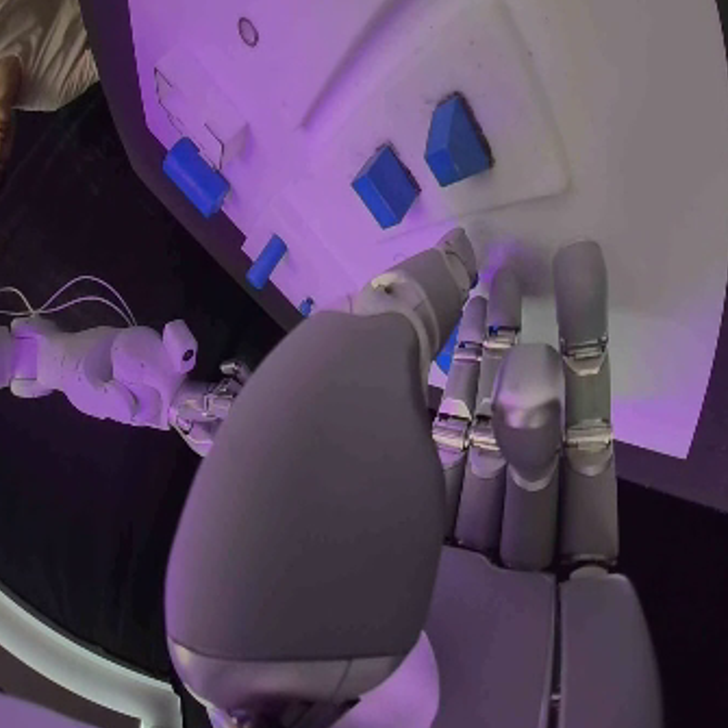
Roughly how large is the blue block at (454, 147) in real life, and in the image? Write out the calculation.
Physical size ≈ 2.1 cm
Edge pixels: (435, 109), (468, 175)
Size in pixels = √((468 − 435)² + (175 − 109)²) = 74 px
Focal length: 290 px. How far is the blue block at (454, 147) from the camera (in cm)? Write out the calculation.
Depth = focal length × physical size / size in pixels = 290 × 2.1 / 74 = 8.2 cm
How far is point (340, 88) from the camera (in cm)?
10.0
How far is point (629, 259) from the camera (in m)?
0.084
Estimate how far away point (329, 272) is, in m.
0.225
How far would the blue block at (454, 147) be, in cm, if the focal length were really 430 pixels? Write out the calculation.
Depth = focal length × physical size / size in pixels = 430 × 2.1 / 74 = 12.2 cm
